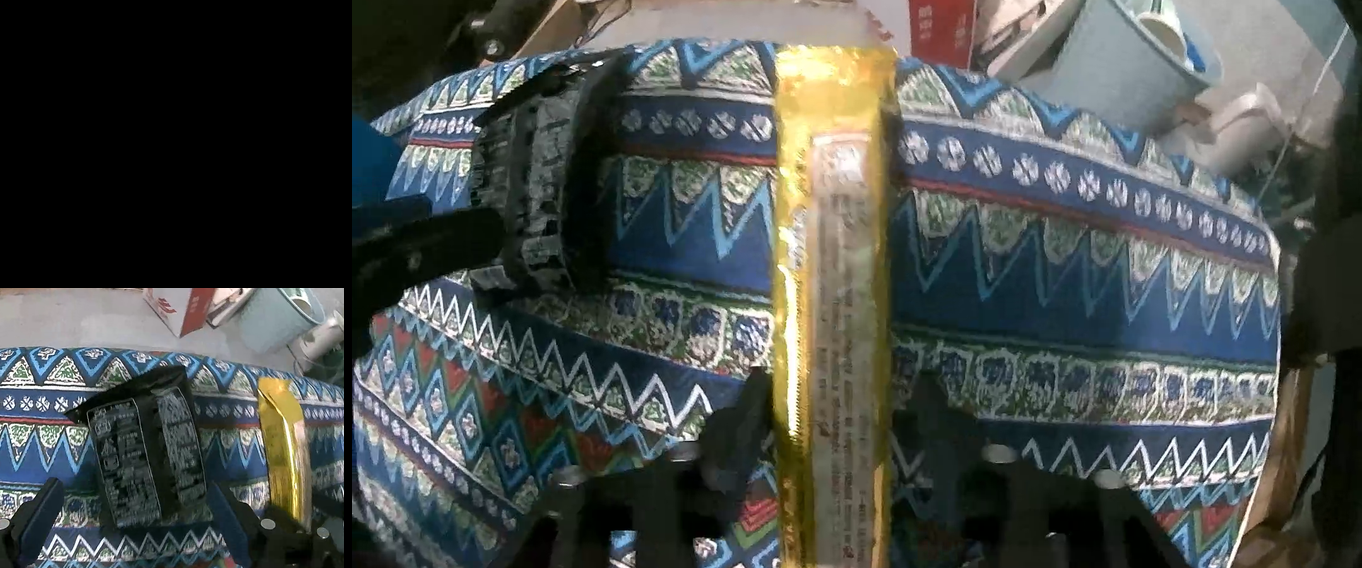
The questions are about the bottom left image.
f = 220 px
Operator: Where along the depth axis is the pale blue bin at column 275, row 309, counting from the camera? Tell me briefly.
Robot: Maybe 20 in.
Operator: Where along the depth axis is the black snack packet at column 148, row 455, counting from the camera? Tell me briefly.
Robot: Maybe 5 in.
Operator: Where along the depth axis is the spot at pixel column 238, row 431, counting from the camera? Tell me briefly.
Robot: Maybe 7 in.
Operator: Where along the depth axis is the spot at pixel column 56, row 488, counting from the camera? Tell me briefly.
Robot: Maybe 4 in.
